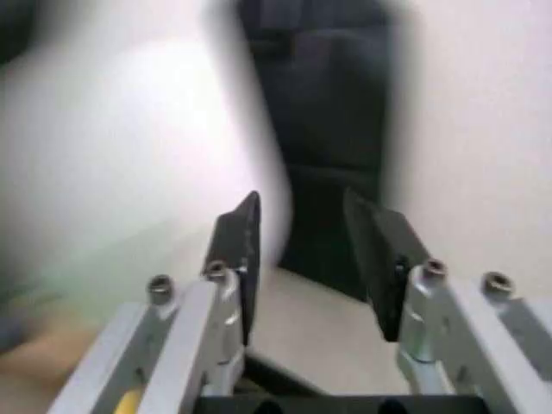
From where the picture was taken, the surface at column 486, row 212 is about 29.5 cm away.
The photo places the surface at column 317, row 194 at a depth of 39.8 cm.
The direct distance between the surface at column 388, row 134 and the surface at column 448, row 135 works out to 6.1 cm.
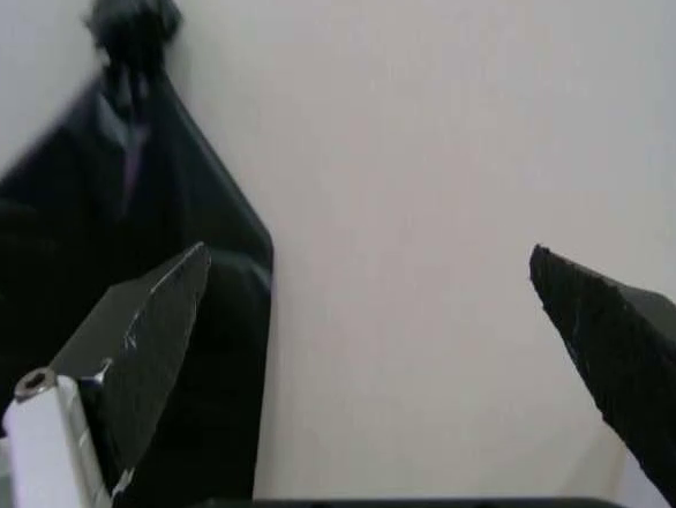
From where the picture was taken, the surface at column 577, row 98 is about 34.8 cm away.
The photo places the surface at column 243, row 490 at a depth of 37.9 cm.
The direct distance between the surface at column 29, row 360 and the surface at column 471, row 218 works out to 46.6 cm.
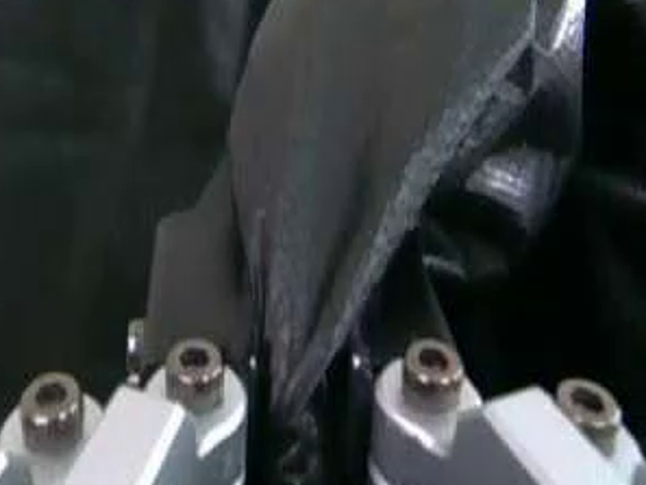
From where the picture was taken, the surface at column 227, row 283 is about 10.7 cm away.
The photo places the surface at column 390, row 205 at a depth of 10.2 cm.
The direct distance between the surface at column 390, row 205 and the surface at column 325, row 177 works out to 1.0 cm.
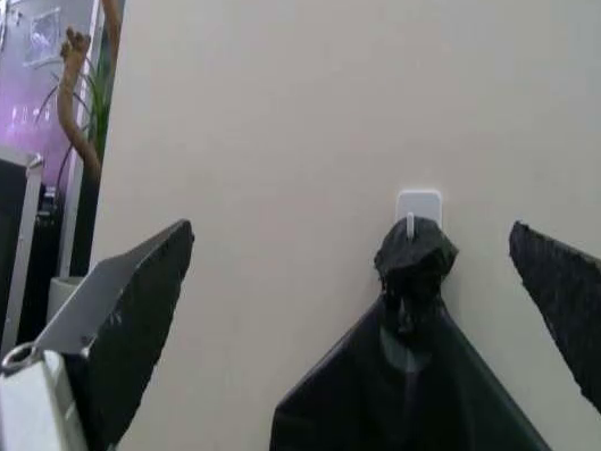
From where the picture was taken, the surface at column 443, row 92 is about 41.2 cm away.
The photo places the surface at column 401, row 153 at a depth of 42.8 cm.
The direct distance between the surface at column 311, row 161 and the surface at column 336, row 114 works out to 5.6 cm.
